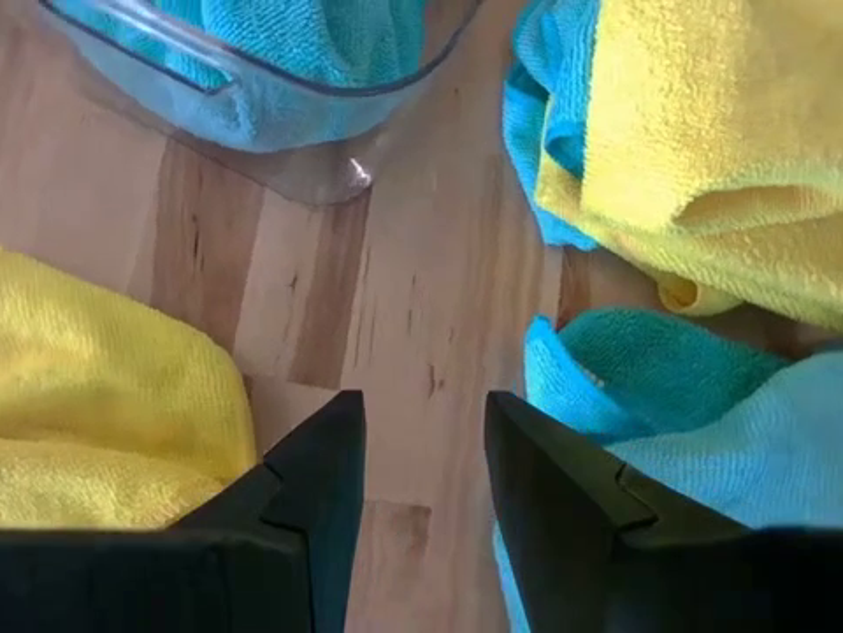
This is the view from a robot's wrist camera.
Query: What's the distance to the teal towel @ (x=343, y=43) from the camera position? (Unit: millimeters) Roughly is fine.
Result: 201 mm
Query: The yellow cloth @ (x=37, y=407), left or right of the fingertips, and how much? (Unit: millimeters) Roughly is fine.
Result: 127 mm to the left
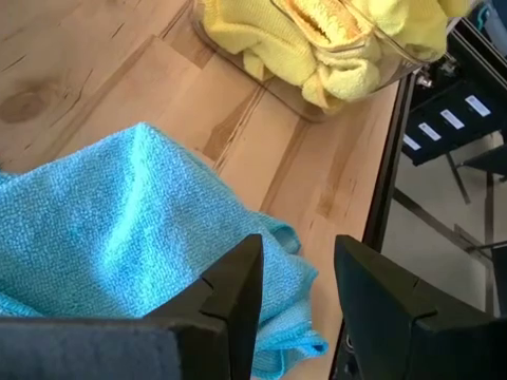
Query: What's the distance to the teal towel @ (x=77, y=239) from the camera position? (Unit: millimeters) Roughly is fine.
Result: 169 mm
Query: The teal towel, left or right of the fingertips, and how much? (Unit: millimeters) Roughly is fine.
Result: 107 mm to the left
